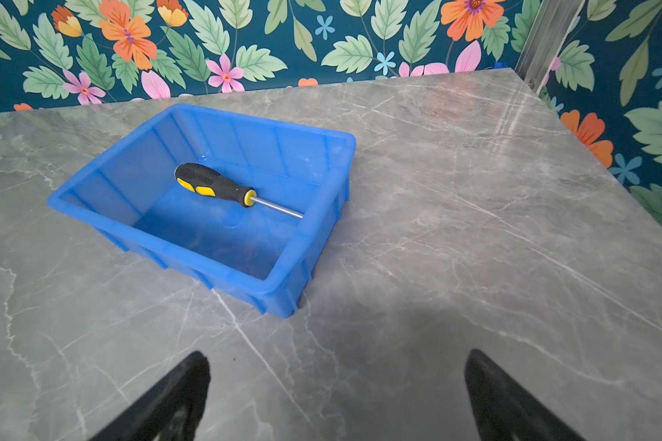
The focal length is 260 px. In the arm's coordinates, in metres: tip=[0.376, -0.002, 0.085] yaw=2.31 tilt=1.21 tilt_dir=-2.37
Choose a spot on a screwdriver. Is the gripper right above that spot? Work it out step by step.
Screwdriver: pixel (197, 177)
Spot straight below the gripper: (339, 402)
Offset right in the picture: about -0.127 m
Offset up in the picture: about 0.164 m
Picture right, in the arm's axes = (cos(yaw), sin(yaw)) = (cos(2.31), sin(2.31)) = (-0.674, 0.739)
Picture up, in the arm's axes = (-sin(yaw), cos(yaw)) = (-0.739, -0.674)
Move = offset right * picture right + offset up * picture up = -0.127 * (-0.674, 0.739) + 0.164 * (-0.739, -0.674) = (-0.036, -0.204) m
Target = tip + move = (0.376, -0.002) + (-0.036, -0.204) = (0.340, -0.206) m
Length of the move = sqrt((-0.036)^2 + (-0.204)^2) = 0.207 m
Lined up (within 0.02 m)? 0.207 >= 0.02, so no
